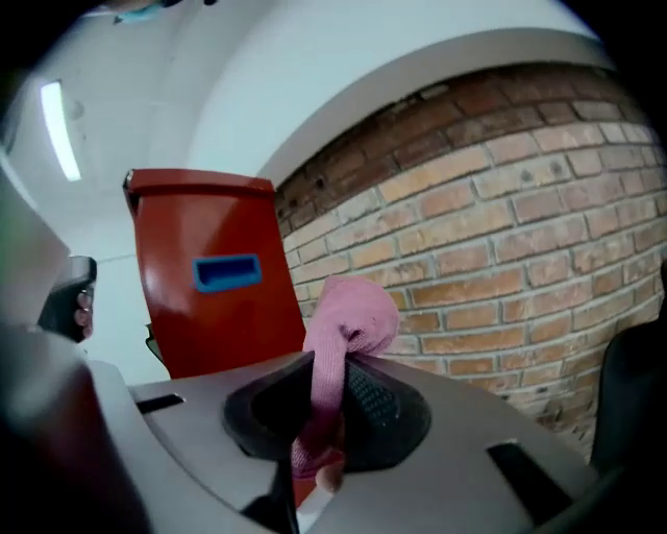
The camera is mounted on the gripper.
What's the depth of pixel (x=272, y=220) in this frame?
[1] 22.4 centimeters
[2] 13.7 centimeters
[1] 22.4 centimeters
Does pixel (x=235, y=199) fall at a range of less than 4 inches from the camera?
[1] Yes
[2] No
[2] No
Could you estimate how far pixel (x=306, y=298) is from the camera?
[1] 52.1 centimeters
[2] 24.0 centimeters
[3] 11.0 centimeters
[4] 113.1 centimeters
[1] 52.1 centimeters
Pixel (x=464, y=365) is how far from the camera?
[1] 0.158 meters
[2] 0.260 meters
[2] 0.260 meters
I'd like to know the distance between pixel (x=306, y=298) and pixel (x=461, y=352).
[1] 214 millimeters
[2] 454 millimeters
[2] 454 millimeters
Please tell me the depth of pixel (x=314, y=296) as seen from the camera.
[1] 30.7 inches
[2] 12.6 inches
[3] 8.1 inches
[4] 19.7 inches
[4] 19.7 inches
